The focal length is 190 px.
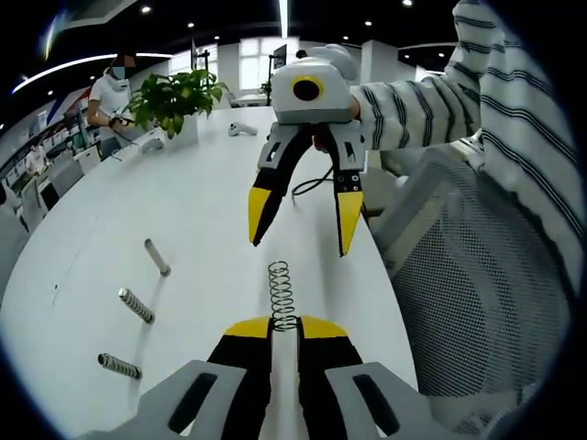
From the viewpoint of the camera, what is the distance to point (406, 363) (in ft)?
0.46

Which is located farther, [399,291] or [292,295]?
[399,291]

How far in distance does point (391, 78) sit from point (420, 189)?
482.9 cm

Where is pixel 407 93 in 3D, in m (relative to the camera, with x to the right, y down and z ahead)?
(0.181, -0.206, 0.199)

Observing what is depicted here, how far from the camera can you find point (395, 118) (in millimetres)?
220

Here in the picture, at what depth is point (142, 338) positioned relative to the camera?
0.15 meters

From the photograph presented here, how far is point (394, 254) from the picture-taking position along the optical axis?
273 millimetres

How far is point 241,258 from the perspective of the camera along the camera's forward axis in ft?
0.82

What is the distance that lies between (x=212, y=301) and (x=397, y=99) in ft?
1.21

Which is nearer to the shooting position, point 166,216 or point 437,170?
point 437,170

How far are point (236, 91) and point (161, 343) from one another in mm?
5478

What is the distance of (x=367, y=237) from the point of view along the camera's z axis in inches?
11.21

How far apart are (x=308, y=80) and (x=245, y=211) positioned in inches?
9.34

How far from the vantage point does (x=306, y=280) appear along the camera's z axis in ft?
0.75

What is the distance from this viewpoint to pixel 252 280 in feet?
0.74

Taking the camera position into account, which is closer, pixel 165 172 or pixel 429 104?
pixel 429 104

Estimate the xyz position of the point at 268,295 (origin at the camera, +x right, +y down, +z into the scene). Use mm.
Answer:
(-23, 76, 210)
